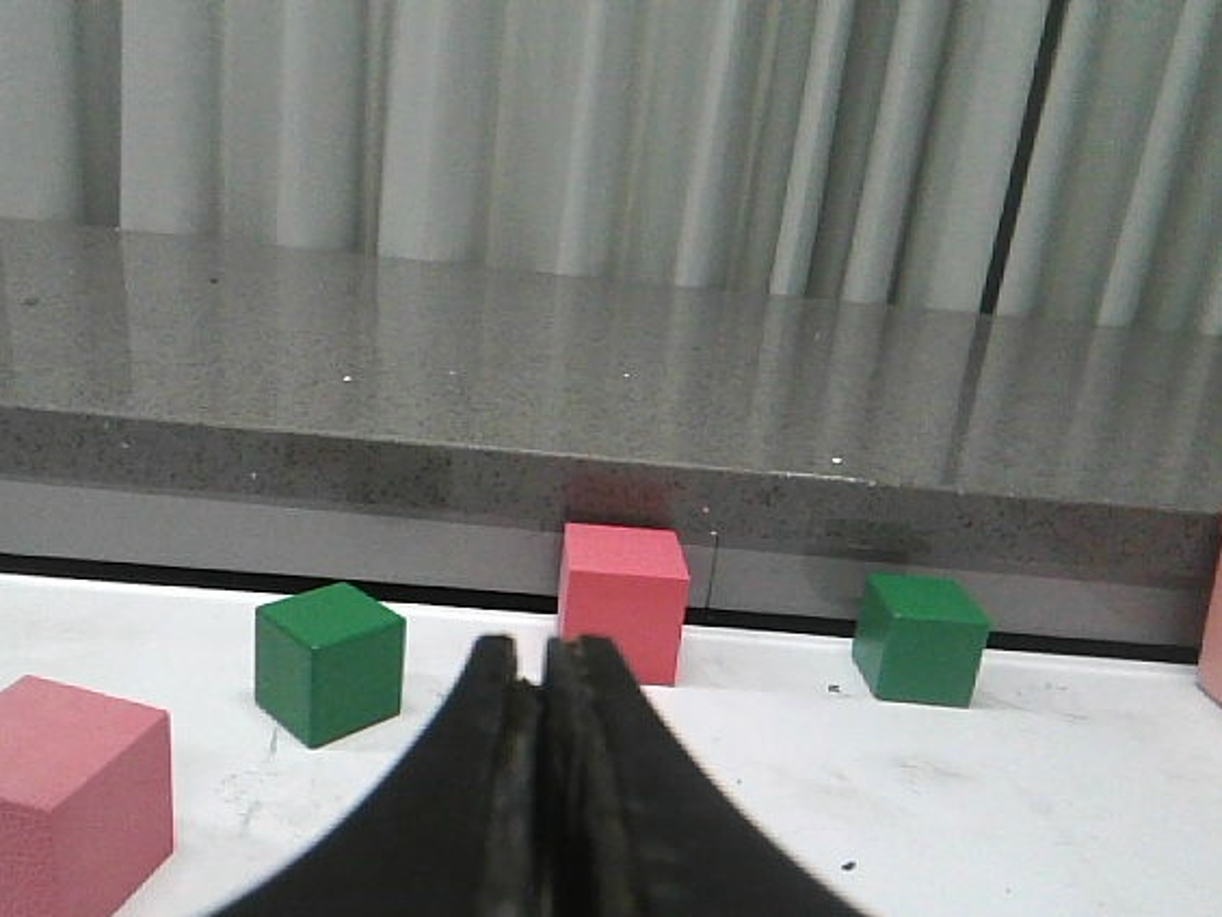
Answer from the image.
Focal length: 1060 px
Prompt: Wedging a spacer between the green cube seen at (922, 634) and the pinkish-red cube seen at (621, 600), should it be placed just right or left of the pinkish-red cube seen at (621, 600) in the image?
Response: Right

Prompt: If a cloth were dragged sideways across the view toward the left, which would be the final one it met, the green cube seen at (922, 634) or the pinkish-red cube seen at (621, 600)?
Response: The pinkish-red cube

